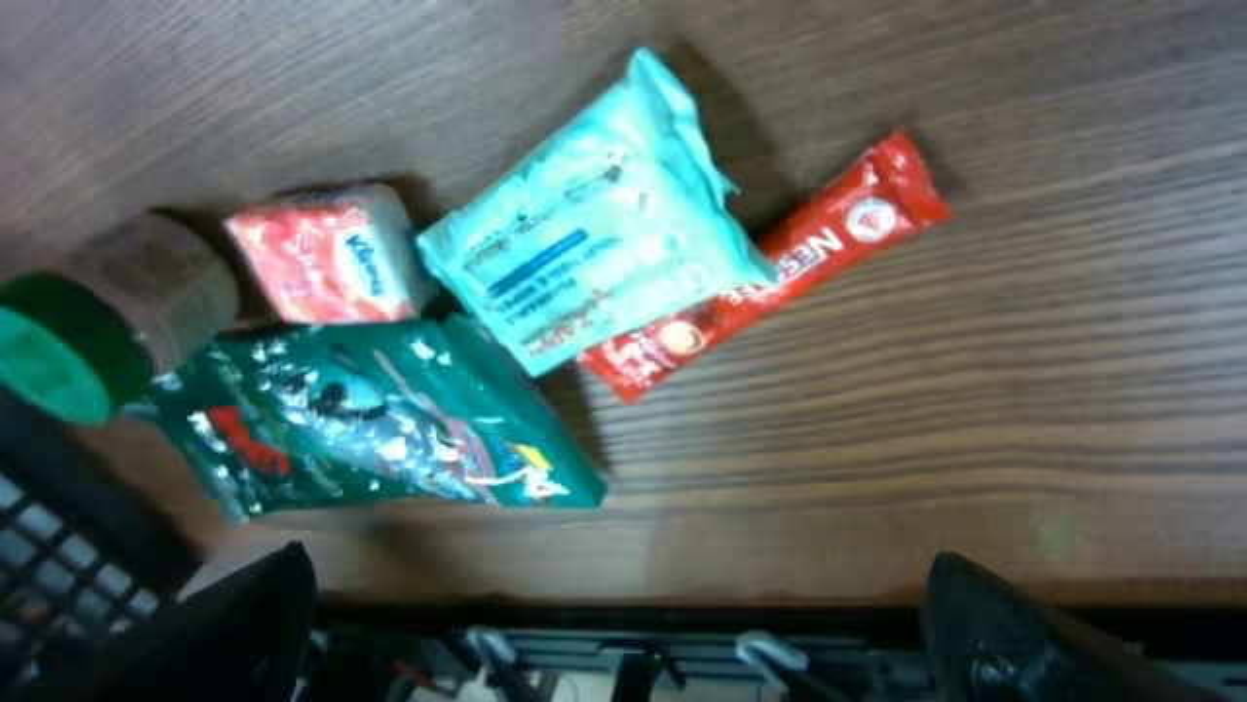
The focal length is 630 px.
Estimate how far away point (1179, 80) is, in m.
0.173
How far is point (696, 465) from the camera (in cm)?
31.7
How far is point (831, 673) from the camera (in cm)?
35.4
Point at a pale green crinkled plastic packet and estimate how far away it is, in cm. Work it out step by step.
Position in the image: (599, 240)
Edges: (535, 151), (672, 313)
Size in pixels = sqrt((672 - 535)**2 + (313 - 151)**2) = 212 px
Physical size ~ 7.3 cm
Distance from the camera = focal length * physical size / size in pixels = 630 * 7.3 / 212 = 21.7 cm
